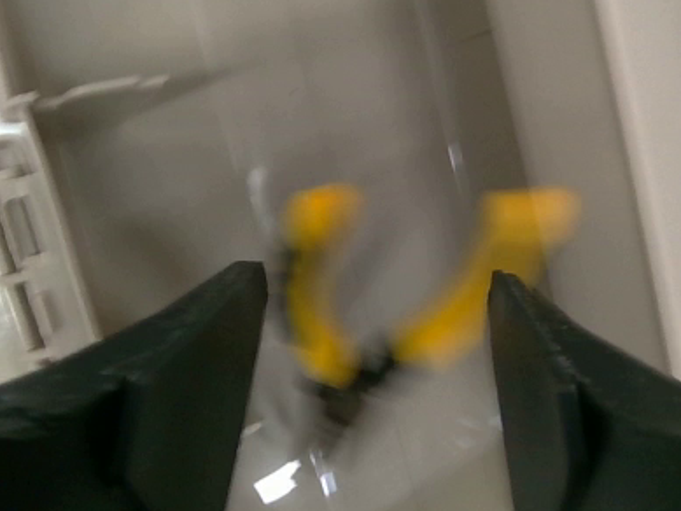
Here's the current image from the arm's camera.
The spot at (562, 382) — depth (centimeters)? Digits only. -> 8
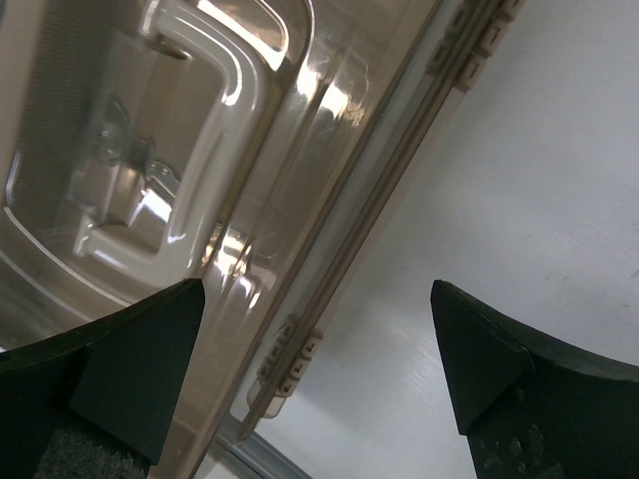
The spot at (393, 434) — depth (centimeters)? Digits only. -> 40
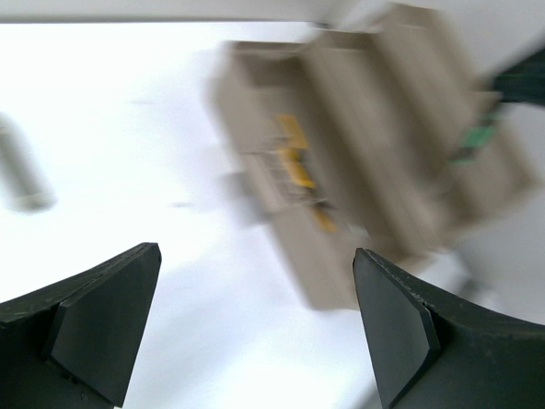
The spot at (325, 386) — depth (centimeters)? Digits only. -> 51
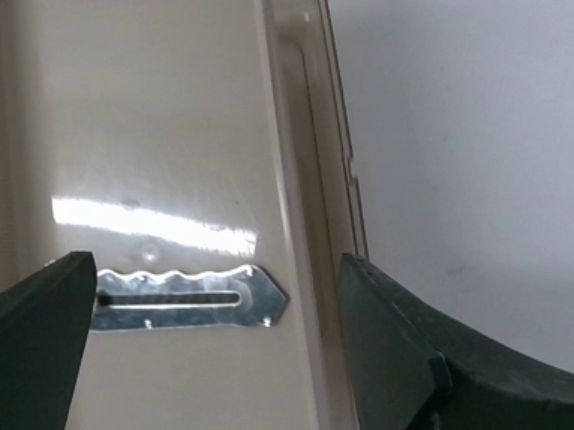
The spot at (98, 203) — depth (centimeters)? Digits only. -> 30
